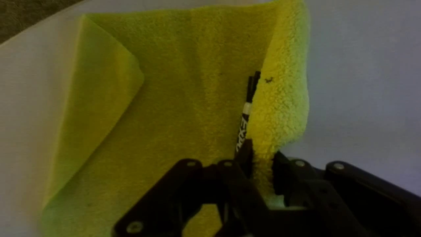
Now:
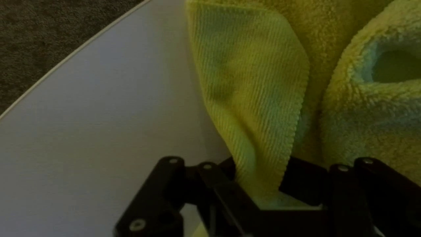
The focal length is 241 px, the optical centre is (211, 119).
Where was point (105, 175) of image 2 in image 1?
out of view
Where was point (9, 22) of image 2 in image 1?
out of view
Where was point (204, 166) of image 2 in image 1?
on the gripper
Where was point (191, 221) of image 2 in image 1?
[32, 197]
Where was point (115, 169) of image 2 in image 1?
out of view
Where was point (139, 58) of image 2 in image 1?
out of view
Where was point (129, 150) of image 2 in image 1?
out of view
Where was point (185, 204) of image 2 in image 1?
on the gripper
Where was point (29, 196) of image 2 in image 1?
out of view
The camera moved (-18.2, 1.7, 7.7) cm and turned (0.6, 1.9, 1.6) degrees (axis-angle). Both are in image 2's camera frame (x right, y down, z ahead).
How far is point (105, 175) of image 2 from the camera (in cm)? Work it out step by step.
Match in image 1: out of view, so can't triangulate
Estimated depth ~ 16.9 cm
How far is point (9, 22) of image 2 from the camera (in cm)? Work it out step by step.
Match in image 1: out of view, so can't triangulate
Estimated depth ~ 85.7 cm
